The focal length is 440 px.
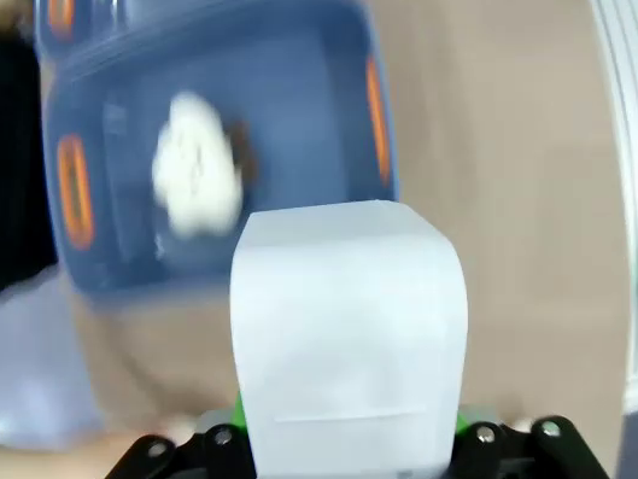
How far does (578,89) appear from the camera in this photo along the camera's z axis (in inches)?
13.70

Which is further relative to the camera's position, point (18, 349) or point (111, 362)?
point (18, 349)

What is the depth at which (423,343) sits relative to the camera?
0.082 meters

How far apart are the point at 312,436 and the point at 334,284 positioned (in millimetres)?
33

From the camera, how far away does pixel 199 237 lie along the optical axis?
400 millimetres

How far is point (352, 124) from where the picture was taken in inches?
14.62

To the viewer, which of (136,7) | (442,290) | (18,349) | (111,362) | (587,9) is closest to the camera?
(442,290)

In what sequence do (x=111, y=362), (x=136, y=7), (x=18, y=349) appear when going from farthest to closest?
(x=18, y=349)
(x=111, y=362)
(x=136, y=7)

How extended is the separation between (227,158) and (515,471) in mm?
312

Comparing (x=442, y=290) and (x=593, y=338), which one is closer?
(x=442, y=290)

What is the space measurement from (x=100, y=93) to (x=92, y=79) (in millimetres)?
34

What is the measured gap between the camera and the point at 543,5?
1.118 ft

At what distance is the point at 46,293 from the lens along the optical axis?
136.7 centimetres

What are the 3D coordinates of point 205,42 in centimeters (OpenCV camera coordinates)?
(-9.8, -16.9, 34.3)

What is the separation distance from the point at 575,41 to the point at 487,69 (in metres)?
0.102

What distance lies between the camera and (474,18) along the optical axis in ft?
1.156

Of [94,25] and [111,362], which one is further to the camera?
[111,362]

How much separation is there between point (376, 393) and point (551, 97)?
37.6 cm

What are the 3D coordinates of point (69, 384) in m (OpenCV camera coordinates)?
(-0.945, 0.527, 1.394)

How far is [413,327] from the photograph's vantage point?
8.2cm

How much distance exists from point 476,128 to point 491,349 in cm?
20.8

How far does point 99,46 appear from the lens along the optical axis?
30.2 centimetres

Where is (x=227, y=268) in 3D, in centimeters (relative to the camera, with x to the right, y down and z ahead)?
(-8.6, 2.7, 40.2)
